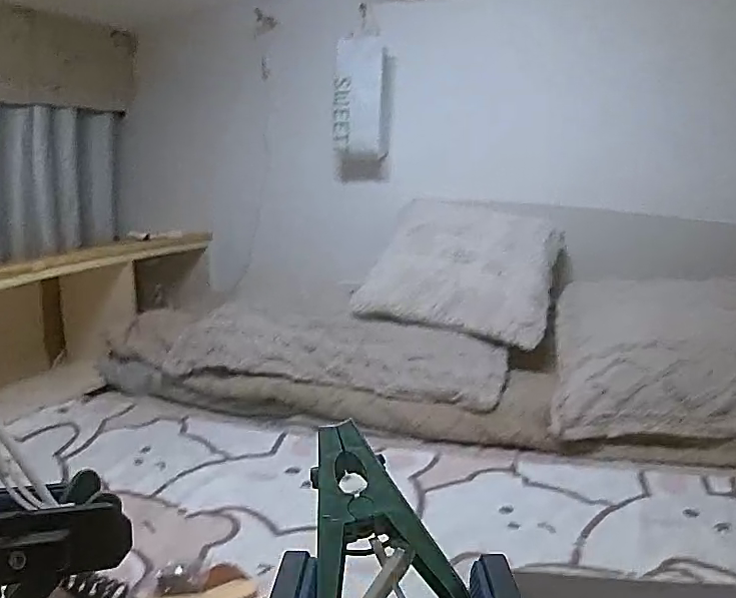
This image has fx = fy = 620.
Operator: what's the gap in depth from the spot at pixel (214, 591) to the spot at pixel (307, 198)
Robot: Approx. 1.01 meters.
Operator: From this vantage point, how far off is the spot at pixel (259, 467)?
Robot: Approx. 0.97 meters.
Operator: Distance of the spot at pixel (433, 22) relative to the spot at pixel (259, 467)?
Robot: Approx. 1.12 meters.
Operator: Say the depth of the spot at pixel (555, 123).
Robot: Approx. 1.38 meters.
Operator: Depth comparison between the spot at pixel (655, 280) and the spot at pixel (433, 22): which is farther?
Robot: The spot at pixel (433, 22).
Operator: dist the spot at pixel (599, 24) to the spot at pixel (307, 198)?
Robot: Approx. 0.86 meters.
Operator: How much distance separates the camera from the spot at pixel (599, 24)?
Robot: Approx. 1.31 meters.
